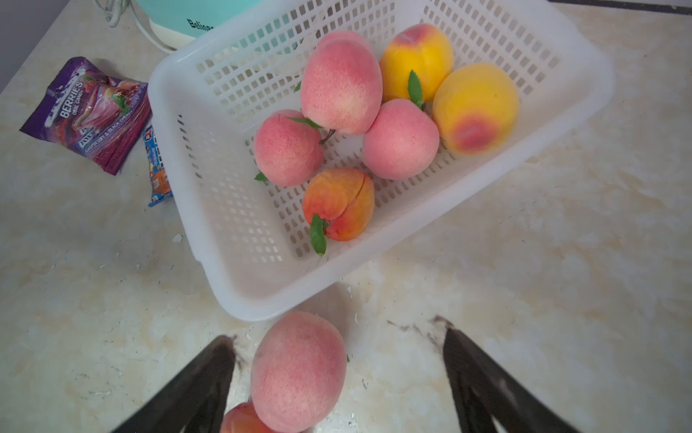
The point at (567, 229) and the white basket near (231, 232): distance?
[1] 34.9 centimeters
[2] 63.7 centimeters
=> [1] 34.9 centimeters
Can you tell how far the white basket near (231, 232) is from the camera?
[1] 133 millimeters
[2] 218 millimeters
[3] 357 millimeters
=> [2] 218 millimeters
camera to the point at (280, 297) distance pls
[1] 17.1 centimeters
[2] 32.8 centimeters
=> [1] 17.1 centimeters
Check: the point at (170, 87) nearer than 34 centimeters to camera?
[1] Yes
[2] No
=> [1] Yes
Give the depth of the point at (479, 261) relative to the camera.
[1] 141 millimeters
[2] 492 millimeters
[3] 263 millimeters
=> [3] 263 millimeters
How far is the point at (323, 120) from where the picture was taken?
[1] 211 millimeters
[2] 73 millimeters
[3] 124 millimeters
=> [1] 211 millimeters
